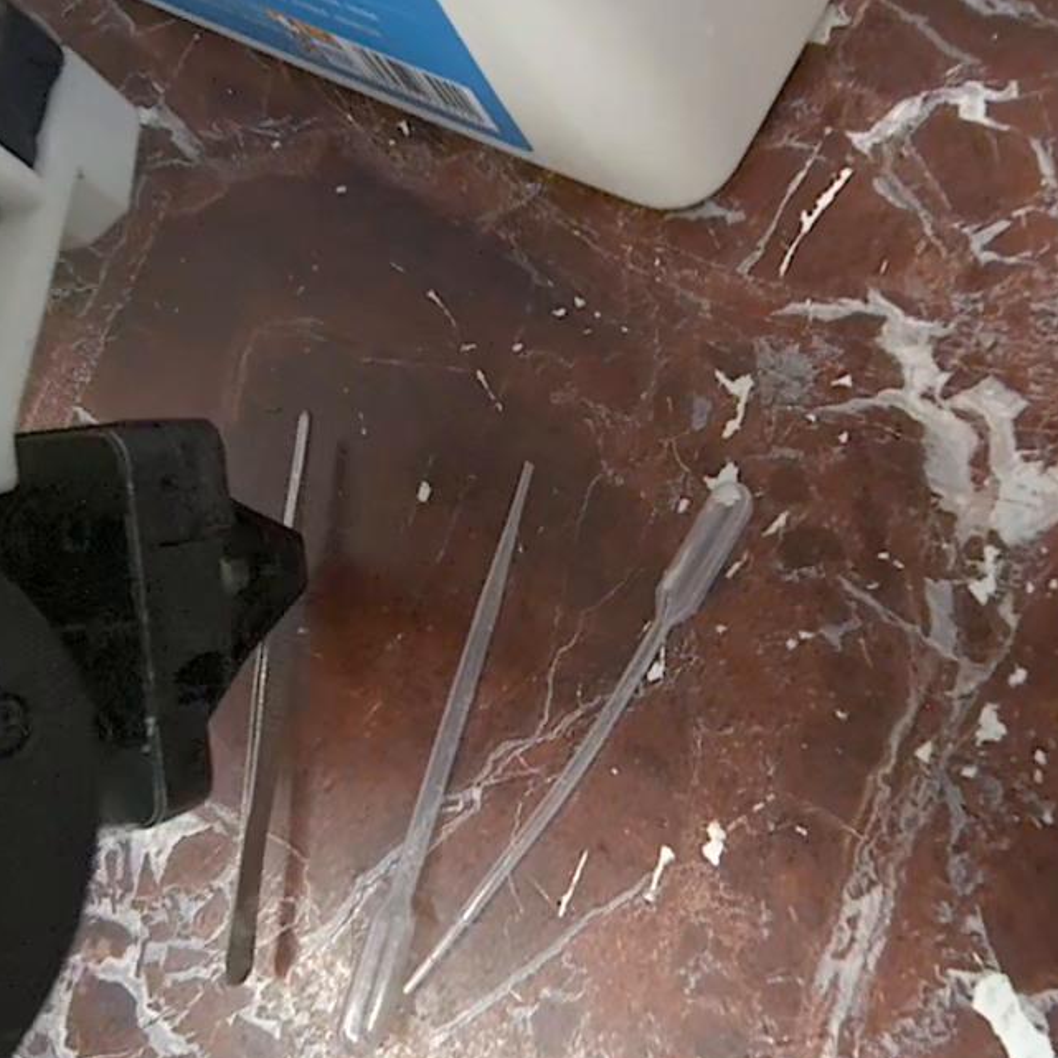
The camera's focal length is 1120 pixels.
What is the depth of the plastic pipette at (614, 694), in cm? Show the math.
Actual size ≈ 12.1 cm
Edge pixels: (470, 927), (744, 487)
Apparent size = sqrt((744 - 470)^2 + (927 - 487)^2) = 518 px
Distance from the camera = focal length * actual size / apparent size = 1120 * 12.1 / 518 = 26.2 cm
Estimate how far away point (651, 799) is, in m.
0.27
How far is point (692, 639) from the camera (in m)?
0.28
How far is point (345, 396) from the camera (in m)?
0.32
